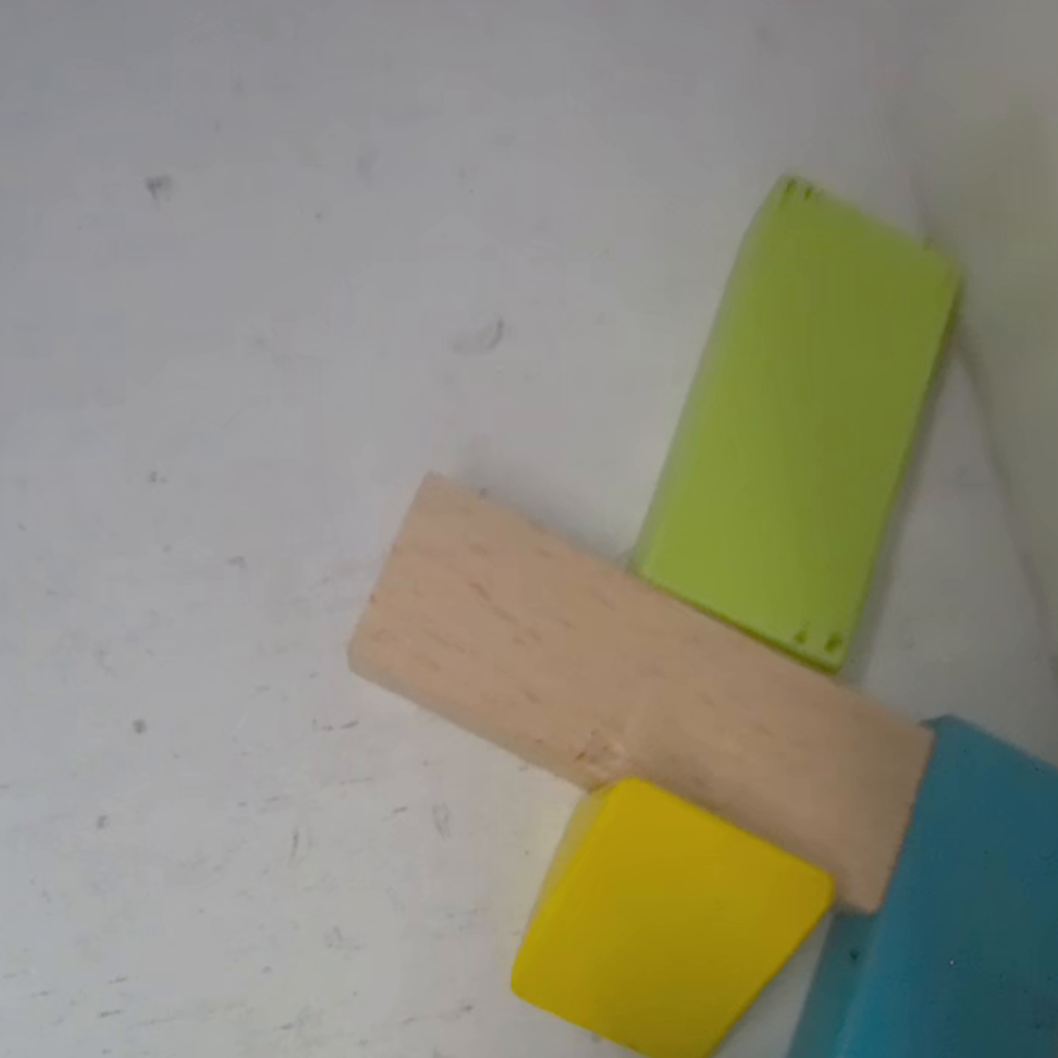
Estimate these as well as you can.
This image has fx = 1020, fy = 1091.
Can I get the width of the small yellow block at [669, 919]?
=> approx. 1.1 inches
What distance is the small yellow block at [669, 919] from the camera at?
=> approx. 4.8 inches
